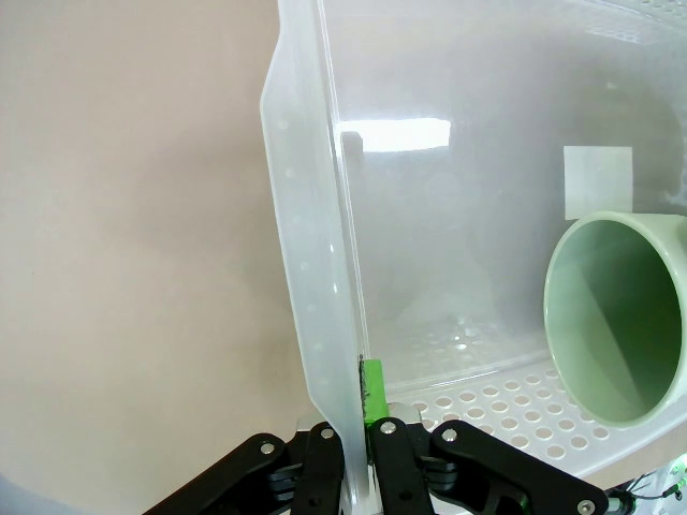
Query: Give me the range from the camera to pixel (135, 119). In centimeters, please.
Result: About 16.6 cm
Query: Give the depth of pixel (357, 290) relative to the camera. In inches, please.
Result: About 7.5 in
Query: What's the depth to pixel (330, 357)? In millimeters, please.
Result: About 94 mm
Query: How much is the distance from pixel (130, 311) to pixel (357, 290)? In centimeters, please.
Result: About 12.6 cm
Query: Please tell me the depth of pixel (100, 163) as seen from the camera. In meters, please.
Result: About 0.172 m
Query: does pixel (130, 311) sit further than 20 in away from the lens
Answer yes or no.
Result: No
